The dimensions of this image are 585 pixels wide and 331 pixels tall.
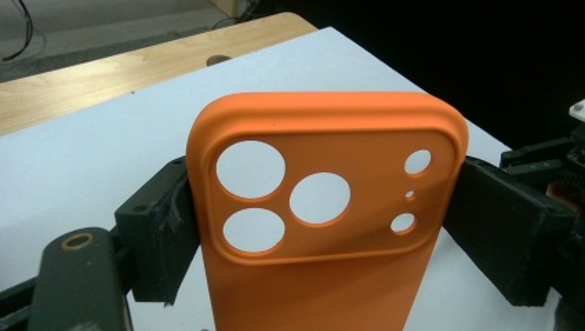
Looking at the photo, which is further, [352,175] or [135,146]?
[135,146]

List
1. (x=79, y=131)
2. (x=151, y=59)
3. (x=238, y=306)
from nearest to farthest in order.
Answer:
(x=238, y=306) → (x=79, y=131) → (x=151, y=59)

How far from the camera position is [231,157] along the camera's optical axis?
333 millimetres

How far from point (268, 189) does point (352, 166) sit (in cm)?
25.0

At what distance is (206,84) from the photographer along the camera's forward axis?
0.396m

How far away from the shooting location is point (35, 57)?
128.3 cm

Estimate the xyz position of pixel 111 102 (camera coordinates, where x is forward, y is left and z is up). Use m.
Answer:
(0.340, 0.207, 0.072)

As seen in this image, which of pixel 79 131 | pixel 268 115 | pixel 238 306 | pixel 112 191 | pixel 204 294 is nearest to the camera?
pixel 268 115

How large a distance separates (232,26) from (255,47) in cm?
6.8

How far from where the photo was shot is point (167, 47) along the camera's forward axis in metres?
0.459

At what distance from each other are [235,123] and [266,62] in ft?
1.380

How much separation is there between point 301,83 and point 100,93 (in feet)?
0.878

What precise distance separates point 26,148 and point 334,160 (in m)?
0.338

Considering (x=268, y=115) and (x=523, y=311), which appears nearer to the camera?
(x=268, y=115)

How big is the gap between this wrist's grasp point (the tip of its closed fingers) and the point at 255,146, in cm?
24.6

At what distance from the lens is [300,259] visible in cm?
8.2

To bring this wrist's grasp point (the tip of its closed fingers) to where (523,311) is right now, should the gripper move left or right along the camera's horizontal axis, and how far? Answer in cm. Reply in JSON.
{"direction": "right", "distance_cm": 22.5}

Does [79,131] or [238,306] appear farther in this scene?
[79,131]

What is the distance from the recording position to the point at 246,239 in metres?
0.280

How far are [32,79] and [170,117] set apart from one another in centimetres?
18.1

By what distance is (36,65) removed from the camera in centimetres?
125.5

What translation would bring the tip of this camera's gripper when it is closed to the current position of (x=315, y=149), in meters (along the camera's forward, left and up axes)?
(-0.041, 0.004, 0.006)

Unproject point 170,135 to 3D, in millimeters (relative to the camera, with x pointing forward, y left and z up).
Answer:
(331, 135, 33)

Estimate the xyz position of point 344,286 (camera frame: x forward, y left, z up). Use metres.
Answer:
(0.090, -0.016, -0.036)

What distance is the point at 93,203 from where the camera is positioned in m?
0.266

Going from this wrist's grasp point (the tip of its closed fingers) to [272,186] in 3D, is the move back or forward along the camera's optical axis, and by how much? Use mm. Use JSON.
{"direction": "forward", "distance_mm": 210}

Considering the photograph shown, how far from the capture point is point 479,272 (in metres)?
0.317
